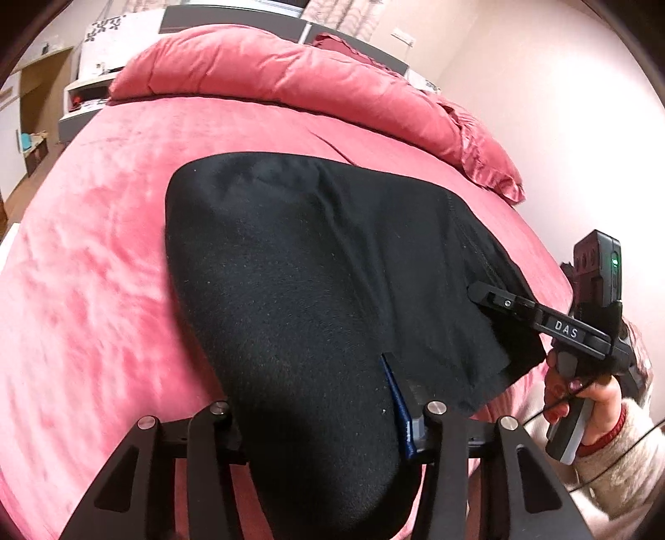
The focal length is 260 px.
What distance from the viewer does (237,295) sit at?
0.345ft

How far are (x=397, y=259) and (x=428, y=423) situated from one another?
11.6 cm

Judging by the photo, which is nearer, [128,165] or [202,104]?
[128,165]

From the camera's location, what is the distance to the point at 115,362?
0.13 metres

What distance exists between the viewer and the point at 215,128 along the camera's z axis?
374mm

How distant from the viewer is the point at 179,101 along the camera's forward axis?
16.32 inches

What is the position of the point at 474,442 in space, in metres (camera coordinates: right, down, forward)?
(0.047, 0.049, 0.061)

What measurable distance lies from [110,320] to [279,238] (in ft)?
0.50

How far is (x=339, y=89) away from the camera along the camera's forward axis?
1.739 feet

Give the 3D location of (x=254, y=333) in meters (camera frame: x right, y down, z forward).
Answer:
(-0.028, 0.017, 0.094)

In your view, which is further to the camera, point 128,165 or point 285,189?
point 128,165

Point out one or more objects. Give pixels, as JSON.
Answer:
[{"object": "pants", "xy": [316, 291]}, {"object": "pink bed", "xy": [96, 258]}]

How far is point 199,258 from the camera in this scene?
0.12 metres

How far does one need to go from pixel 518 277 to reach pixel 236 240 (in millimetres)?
238

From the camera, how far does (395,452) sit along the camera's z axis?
0.07 meters

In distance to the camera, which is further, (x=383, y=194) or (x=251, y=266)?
(x=383, y=194)

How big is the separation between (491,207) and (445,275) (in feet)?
2.82

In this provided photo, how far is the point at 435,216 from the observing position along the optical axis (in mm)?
210
